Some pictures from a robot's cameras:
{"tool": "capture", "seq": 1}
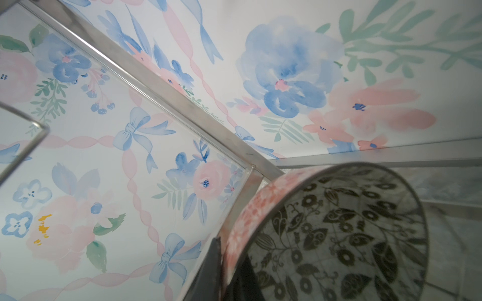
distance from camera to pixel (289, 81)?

Its depth is about 24.1 cm.

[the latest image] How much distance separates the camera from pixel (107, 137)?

The depth is 49.5 cm.

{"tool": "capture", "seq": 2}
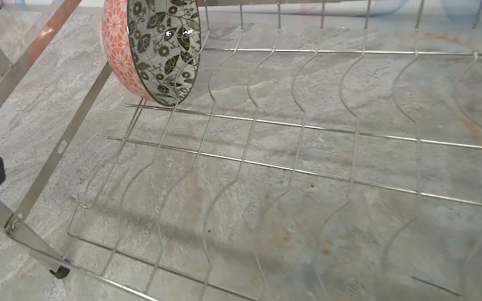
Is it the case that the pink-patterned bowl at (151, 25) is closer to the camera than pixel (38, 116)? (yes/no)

Yes

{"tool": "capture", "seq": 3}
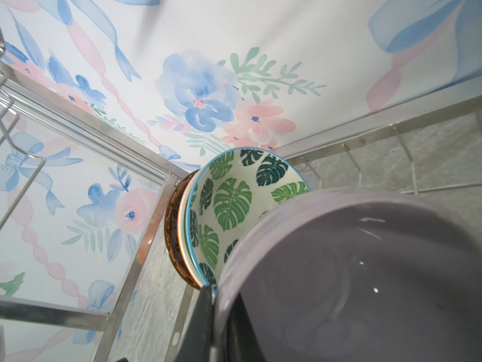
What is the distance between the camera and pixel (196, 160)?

About 51.2 cm.

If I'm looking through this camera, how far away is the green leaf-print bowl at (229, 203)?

Close to 19.9 cm.

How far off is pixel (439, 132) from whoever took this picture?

Its depth is about 20.0 cm.

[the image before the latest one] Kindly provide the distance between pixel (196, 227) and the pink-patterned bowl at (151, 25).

Roughly 17.7 cm in a straight line.

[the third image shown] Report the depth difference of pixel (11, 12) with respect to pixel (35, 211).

My estimate is -18.4 cm.

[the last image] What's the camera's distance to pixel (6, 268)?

The camera is 40.5 cm from pixel (6, 268).

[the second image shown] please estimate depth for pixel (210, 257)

Roughly 27.4 cm.

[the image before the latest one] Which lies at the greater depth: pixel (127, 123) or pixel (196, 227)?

Pixel (127, 123) is the more distant one.

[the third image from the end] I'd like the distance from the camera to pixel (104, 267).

Pixel (104, 267) sits about 45.9 cm away.

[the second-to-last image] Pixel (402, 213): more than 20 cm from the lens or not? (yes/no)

Yes

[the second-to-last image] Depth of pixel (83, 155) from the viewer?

33.8 cm.

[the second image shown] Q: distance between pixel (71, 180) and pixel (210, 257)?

Close to 16.0 cm.

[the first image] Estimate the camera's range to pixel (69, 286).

Somewhere near 42.3 cm.

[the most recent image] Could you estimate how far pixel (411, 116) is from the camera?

Close to 22.2 cm.

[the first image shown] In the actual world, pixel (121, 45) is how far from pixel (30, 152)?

Roughly 37.3 cm.

